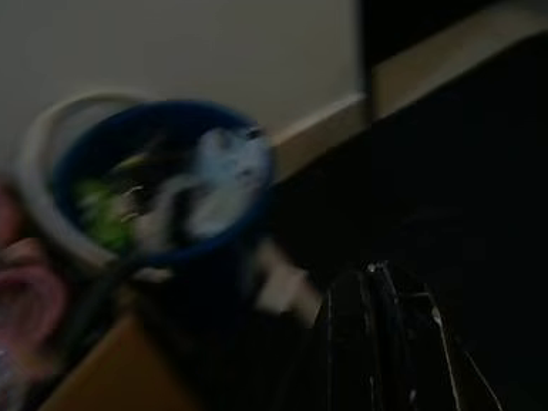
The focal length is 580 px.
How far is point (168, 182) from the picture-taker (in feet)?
2.338

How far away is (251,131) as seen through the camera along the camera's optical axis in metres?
0.734

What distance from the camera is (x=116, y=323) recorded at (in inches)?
21.10

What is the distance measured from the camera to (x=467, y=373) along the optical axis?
72 mm

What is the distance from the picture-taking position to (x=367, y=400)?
0.073m

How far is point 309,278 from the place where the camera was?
3.154 ft

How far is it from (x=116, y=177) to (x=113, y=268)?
0.171 m

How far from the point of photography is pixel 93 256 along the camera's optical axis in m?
0.604

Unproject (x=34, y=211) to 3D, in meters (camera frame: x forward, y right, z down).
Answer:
(0.642, -0.250, 0.007)

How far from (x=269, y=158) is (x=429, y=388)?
0.666 meters

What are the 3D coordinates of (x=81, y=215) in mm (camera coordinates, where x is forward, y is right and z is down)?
(682, -215, 12)

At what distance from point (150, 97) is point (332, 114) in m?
0.408

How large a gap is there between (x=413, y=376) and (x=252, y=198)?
2.095ft

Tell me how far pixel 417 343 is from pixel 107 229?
625 mm

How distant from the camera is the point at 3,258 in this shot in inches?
23.56

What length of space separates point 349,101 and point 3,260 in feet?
2.358

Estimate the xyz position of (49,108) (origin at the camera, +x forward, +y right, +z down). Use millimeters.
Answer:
(762, -279, -121)

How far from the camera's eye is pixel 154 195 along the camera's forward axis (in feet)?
2.300
